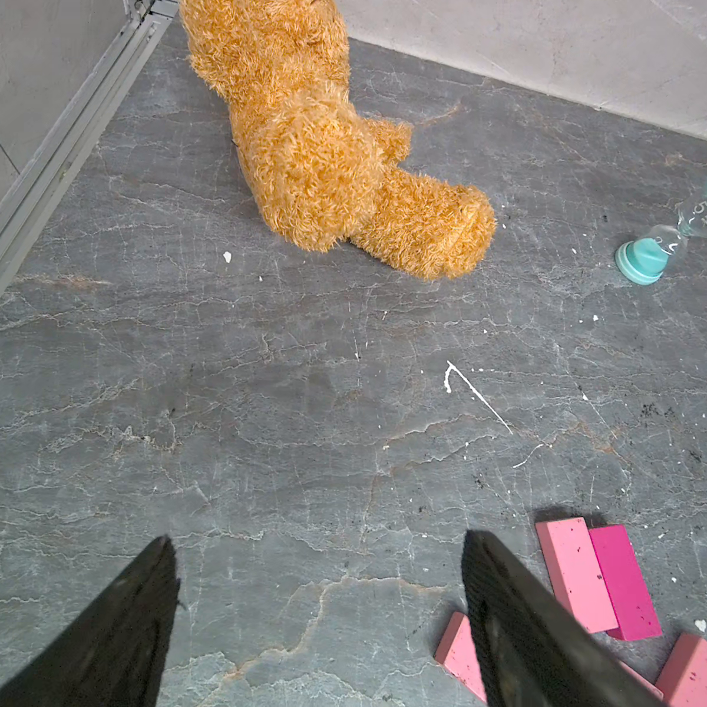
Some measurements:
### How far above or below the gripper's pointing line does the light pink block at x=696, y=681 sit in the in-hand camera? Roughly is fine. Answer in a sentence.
For the arm to point straight at the light pink block at x=696, y=681, its up/down shift in the gripper's own frame is 19 cm down.

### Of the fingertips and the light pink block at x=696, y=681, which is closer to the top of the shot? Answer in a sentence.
The fingertips are closer to the top edge than the light pink block at x=696, y=681.

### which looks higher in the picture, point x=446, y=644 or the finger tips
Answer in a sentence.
In the picture, the finger tips appear higher than point x=446, y=644.

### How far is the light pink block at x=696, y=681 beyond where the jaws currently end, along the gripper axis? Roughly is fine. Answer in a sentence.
The along-axis distance from the fingertips to the light pink block at x=696, y=681 works out to 6 cm.

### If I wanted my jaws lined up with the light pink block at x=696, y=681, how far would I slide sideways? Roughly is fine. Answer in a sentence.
Measured left/right from the fingertips, the light pink block at x=696, y=681 sits 22 cm right.

